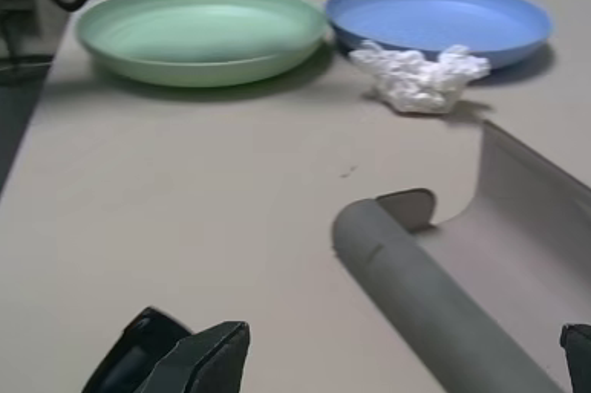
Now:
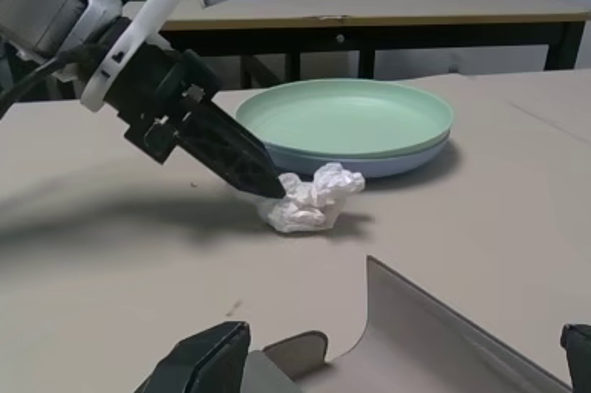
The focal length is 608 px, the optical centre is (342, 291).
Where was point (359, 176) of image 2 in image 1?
[484, 62]
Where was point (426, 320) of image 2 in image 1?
[536, 186]
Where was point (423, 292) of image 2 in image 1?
[537, 158]
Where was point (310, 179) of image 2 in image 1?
[435, 60]
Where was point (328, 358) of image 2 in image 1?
[435, 221]
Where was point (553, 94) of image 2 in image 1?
out of view
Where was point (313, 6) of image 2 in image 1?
out of view
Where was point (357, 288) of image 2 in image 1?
[469, 165]
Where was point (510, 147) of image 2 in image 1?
out of view
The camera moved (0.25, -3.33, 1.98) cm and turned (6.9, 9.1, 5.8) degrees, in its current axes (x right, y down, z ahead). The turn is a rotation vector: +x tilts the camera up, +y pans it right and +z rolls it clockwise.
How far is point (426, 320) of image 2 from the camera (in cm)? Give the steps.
Same point in image 1: (536, 186)
Lens distortion: small
With the camera's turn undone = (536, 186) rotated by (-6.9, -9.1, -5.8) degrees = (425, 249)
Disparity in y = 249 - 320 = -71 px
Pixels from centre = 249 - 291 = -42 px
Depth = (focal length · move down - pixels from centre · move ahead) / disparity = (608 · (-3.33) - (-42) · 1.98) / (-71) = (-2024.64 - (-83.16)) / (-71) = -1941.48 / (-71) = 27.3 cm
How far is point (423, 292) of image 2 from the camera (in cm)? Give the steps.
Same point in image 1: (537, 158)
Lens distortion: small
With the camera's turn undone = (537, 158) rotated by (-6.9, -9.1, -5.8) degrees = (422, 223)
Disparity in y = 223 - 292 = -69 px
Pixels from centre = 223 - 291 = -68 px
Depth = (focal length · move down - pixels from centre · move ahead) / disparity = (608 · (-3.33) - (-68) · 1.98) / (-69) = (-2024.64 - (-134.64)) / (-69) = -1890 / (-69) = 27.4 cm
